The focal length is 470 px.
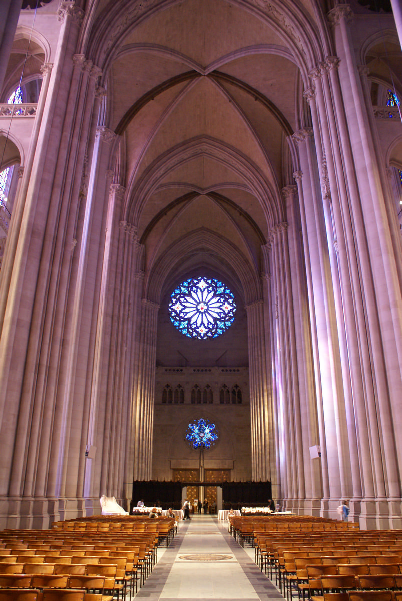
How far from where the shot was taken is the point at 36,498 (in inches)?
401

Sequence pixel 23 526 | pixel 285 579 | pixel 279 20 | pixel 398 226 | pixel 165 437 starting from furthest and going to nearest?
pixel 165 437 → pixel 279 20 → pixel 398 226 → pixel 23 526 → pixel 285 579

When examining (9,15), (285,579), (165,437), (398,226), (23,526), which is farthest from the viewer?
(165,437)

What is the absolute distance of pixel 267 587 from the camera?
244 inches

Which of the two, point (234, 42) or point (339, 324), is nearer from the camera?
point (339, 324)

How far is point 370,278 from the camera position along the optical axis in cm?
1139

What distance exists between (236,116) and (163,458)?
77.6 ft

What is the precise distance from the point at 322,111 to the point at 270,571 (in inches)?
483

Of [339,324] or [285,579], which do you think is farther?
[339,324]

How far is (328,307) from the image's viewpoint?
15.5 meters

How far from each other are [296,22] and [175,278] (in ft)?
78.6

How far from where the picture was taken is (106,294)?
65.1 ft

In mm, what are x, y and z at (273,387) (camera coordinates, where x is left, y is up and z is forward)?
(-4131, -5006, 26766)

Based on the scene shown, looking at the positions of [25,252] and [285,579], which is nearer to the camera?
[285,579]

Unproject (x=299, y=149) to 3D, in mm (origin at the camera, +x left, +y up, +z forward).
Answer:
(-3965, 6100, 18875)

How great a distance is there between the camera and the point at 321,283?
1614cm

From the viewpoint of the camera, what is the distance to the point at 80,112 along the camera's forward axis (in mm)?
13523

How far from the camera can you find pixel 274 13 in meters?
16.8

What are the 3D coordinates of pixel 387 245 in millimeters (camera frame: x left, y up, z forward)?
(-4467, 1327, 11203)

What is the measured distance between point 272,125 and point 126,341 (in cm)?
1314

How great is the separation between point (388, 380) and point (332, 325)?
468cm

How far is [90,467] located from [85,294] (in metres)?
6.34

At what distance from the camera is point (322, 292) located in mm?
15992
